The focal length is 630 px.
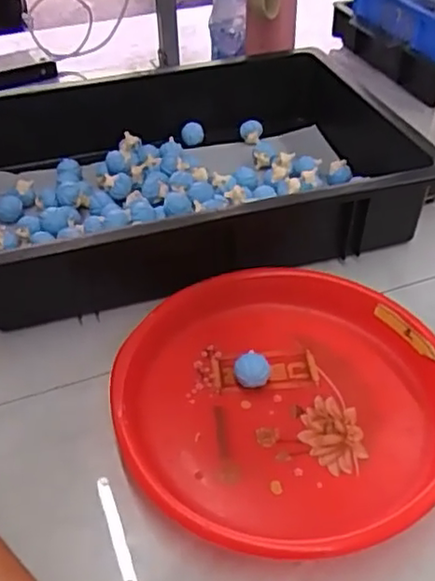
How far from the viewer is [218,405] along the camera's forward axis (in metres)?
0.494

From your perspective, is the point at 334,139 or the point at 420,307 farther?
the point at 334,139

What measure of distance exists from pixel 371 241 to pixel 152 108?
0.306 metres

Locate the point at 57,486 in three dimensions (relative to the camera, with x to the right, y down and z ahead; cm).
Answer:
(-11.4, 13.9, 44.7)

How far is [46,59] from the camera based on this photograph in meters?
0.918

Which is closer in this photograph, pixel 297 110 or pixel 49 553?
pixel 49 553

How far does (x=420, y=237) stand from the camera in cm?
64.3

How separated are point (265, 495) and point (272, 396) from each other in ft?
0.276

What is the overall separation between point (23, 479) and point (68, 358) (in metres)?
0.114

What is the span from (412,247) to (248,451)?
292 millimetres

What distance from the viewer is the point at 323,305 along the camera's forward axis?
55.6cm

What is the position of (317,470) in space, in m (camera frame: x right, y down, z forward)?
(0.070, 0.126, 0.448)

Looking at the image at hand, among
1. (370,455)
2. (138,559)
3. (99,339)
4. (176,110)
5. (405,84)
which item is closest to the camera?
(138,559)

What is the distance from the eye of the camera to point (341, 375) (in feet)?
1.700

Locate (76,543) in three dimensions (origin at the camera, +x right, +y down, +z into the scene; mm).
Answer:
(-93, 165, 414)

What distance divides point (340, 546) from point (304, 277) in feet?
0.797

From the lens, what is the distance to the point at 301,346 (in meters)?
0.538

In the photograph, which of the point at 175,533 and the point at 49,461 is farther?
the point at 49,461

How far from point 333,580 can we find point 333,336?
0.668 ft

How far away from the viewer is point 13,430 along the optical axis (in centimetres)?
48.2

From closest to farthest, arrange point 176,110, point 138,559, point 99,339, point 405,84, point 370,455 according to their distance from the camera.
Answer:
point 138,559
point 370,455
point 99,339
point 176,110
point 405,84

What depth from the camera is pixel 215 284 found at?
0.554 m

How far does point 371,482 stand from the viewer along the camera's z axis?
17.07 inches
